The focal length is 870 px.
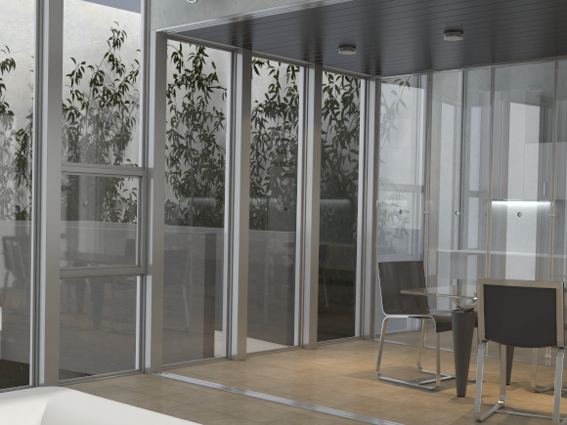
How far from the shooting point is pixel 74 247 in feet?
21.4

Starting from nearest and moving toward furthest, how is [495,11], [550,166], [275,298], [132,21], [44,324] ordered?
[495,11], [44,324], [132,21], [550,166], [275,298]

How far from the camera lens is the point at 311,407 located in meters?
5.73

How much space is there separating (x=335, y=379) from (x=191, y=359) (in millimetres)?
1321

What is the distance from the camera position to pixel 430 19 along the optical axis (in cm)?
613

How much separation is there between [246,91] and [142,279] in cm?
188

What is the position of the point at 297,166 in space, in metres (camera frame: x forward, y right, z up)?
(8.21, 0.14, 0.43)

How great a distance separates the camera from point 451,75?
8.19m

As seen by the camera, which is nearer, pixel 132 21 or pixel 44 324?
pixel 44 324

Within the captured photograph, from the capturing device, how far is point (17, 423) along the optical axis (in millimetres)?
2686

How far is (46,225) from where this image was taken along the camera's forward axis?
623cm

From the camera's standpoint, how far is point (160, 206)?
6.93m

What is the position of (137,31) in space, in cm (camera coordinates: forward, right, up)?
(689, -113, 141)

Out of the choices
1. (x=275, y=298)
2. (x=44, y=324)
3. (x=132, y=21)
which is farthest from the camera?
(x=275, y=298)

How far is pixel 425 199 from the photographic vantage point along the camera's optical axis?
8355mm

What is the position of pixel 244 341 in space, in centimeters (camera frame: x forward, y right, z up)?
(760, -33, -113)

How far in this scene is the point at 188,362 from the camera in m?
7.29

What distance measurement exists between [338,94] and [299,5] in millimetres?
2833

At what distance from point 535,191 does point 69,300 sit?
402 centimetres

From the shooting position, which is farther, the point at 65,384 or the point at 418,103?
the point at 418,103

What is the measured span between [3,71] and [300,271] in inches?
131

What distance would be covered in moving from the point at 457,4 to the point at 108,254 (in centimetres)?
318

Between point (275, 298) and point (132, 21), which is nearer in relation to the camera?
point (132, 21)
